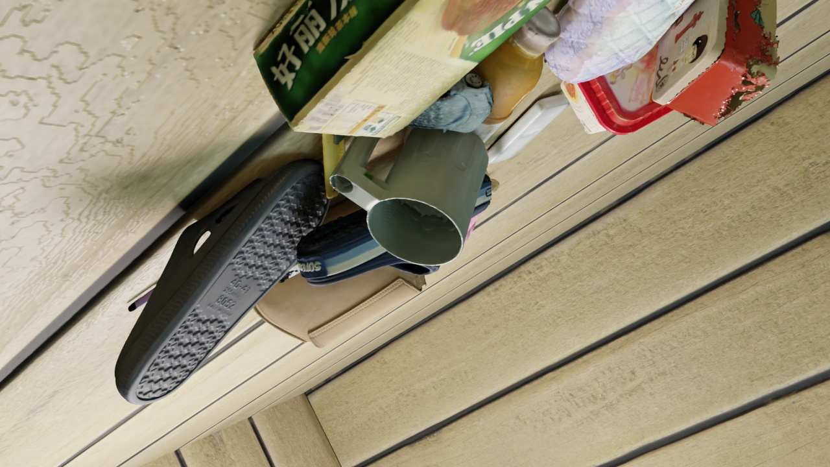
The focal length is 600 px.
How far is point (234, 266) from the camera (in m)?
0.500
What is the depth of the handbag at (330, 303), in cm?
72.9
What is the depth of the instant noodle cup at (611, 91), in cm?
66.4
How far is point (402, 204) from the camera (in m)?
0.468
